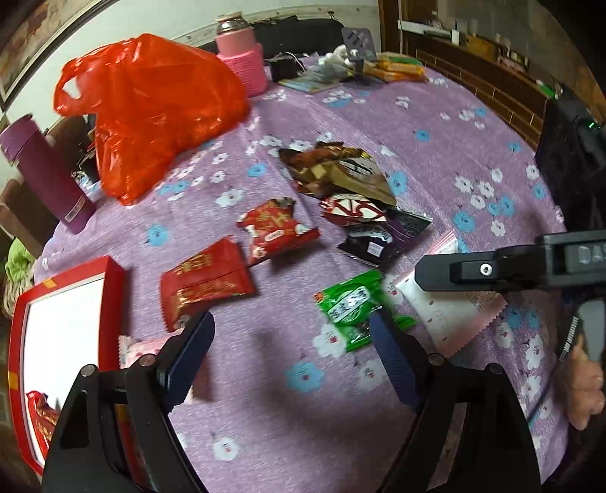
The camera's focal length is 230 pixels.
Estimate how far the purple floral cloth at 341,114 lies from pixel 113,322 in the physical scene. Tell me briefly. That's roughly 35.6 cm.
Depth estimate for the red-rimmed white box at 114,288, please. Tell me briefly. Maybe 16.6 cm.
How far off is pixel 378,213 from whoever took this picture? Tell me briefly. Depth: 14.3 cm.
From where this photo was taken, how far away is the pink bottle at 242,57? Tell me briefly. It's 30.0 cm away.
